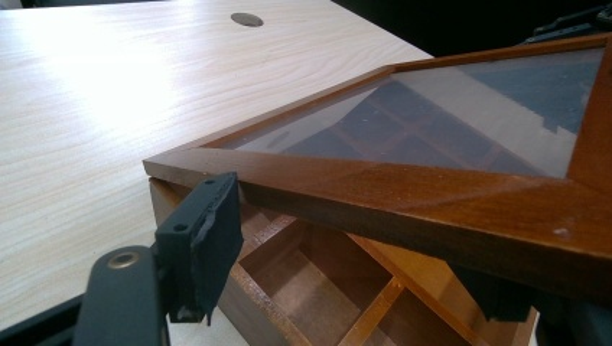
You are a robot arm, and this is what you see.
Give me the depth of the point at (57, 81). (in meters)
I'd estimate 0.281 meters.
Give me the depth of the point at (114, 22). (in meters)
About 0.377 meters.
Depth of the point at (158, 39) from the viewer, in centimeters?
Depth: 37.2 centimeters.
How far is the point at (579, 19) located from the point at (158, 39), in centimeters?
44.1 centimeters
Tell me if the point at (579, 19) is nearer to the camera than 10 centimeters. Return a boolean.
false
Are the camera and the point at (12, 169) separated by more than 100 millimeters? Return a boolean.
true
